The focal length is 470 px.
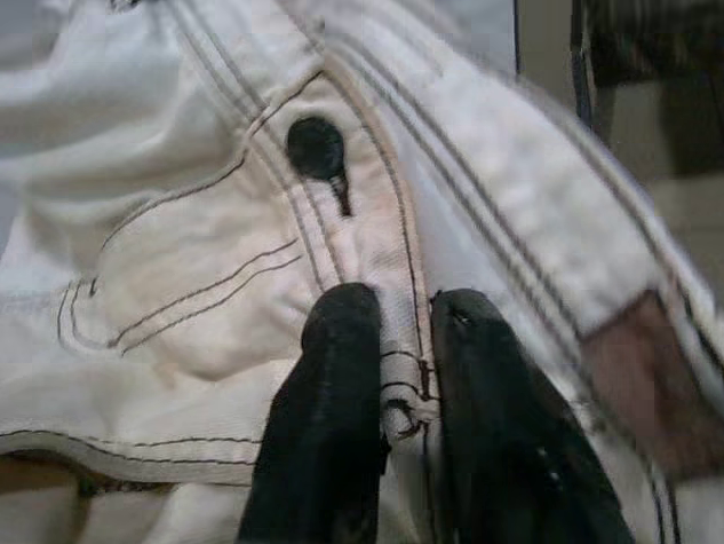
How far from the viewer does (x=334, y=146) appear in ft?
0.364

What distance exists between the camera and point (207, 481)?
3.86 inches

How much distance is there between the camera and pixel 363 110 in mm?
112

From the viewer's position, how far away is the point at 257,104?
119 mm

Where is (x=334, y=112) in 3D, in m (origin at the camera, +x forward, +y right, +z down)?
(0.112, -0.007, -0.038)

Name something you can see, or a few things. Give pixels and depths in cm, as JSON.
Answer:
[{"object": "dark button", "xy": [315, 148], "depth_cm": 11.3}]

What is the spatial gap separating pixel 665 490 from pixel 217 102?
13.3 centimetres

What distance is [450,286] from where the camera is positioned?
0.324 ft

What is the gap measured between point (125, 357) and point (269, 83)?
0.294 feet

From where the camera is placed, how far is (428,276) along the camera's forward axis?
9.8cm

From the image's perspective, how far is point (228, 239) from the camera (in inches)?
5.09

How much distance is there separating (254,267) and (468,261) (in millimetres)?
56

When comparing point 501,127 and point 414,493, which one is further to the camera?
point 501,127

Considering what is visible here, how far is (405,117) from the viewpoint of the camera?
0.375 ft

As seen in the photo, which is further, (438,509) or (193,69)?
(193,69)

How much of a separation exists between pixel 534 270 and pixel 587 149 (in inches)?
1.08

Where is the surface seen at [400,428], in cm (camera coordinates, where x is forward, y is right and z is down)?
(7.9, 0.7, 2.7)
